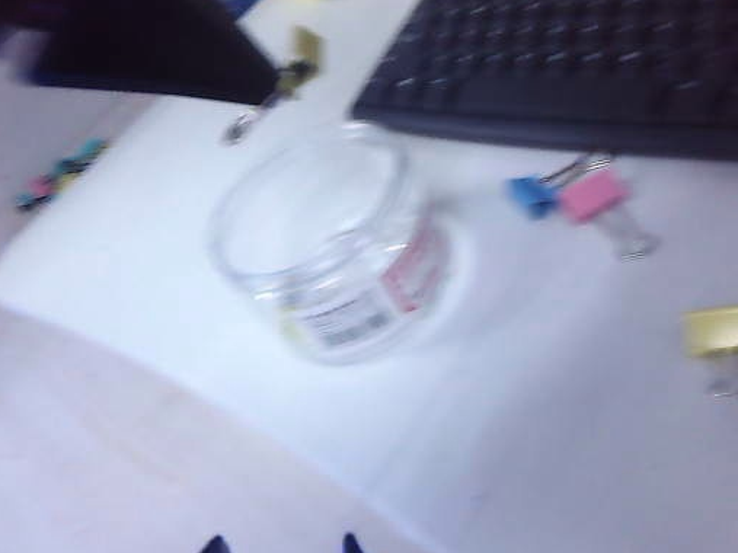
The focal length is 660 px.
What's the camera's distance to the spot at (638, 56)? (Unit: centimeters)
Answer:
32.2 cm
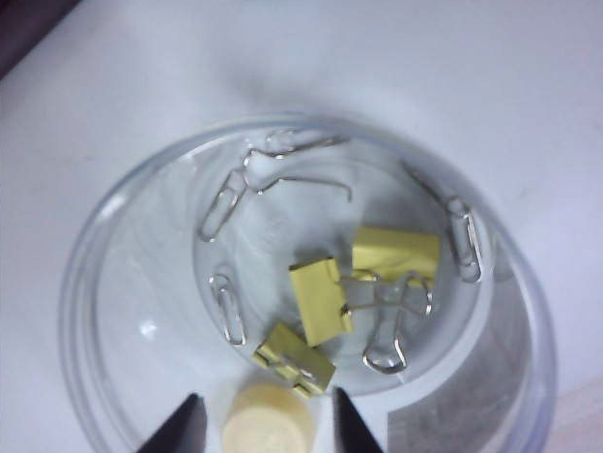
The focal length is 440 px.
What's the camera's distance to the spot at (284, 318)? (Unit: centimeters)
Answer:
15.5 cm
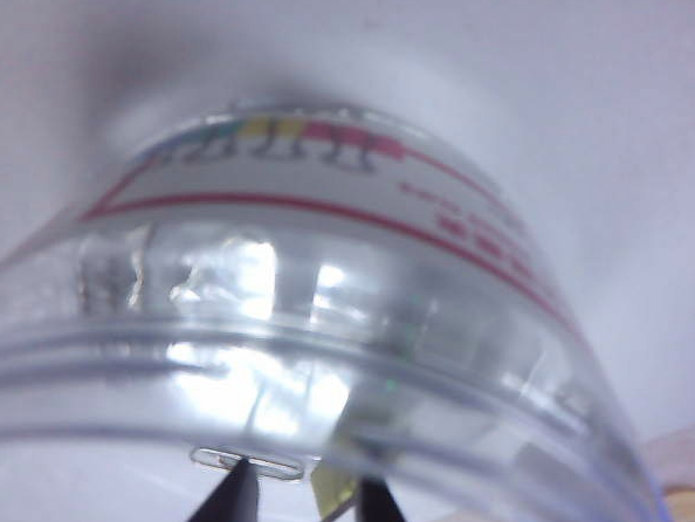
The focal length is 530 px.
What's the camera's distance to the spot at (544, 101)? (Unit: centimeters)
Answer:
8.4 cm
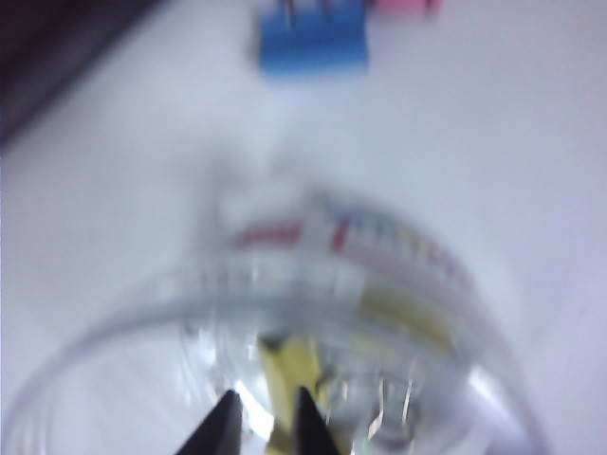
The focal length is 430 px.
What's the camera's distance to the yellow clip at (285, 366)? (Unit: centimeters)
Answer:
13.0 cm
